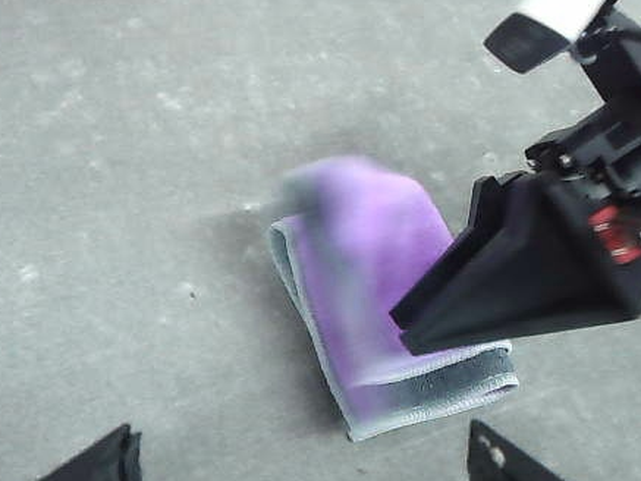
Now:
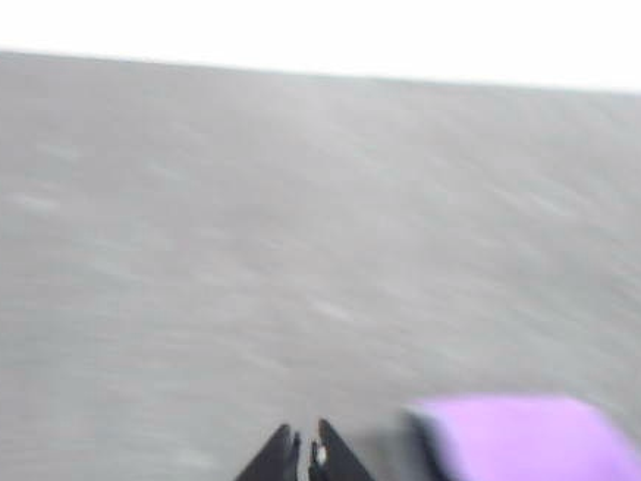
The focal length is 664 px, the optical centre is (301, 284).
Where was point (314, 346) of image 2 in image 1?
[132, 138]
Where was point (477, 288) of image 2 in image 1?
[307, 53]
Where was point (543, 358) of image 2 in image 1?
[365, 127]
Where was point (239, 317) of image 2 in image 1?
[48, 111]
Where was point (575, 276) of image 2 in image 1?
[409, 30]
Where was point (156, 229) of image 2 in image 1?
out of view
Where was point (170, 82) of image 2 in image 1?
out of view
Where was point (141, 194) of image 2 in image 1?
out of view
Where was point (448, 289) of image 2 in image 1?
[276, 58]
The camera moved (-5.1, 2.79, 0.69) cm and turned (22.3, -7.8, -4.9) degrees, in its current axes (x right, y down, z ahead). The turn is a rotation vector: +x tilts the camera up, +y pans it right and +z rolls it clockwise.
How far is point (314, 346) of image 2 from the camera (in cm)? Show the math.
In image 1: (132, 138)
Lens distortion: small
With the camera's turn undone = (132, 138) rotated by (-22.3, 7.8, 4.9) degrees = (230, 391)
Shift in x = 230 - 314 = -84 px
Pixels from centre = 230 - 301 = -71 px
Depth = (focal length · move right - pixels from centre · move ahead) / shift = (664 · (-5.1) - (-71) · 0.69) / (-84) = (-3386.4 - (-48.99)) / (-84) = -3337.41 / (-84) = 39.7 cm
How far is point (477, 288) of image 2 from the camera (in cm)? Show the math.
In image 1: (307, 53)
Lens distortion: small
With the camera's turn undone = (307, 53) rotated by (-22.3, 7.8, 4.9) degrees = (404, 324)
Shift in x = 404 - 477 = -73 px
Pixels from centre = 404 - 301 = 103 px
Depth = (focal length · move right - pixels from centre · move ahead) / shift = (664 · (-5.1) - 103 · 0.69) / (-73) = (-3386.4 - 71.07) / (-73) = -3457.47 / (-73) = 47.4 cm
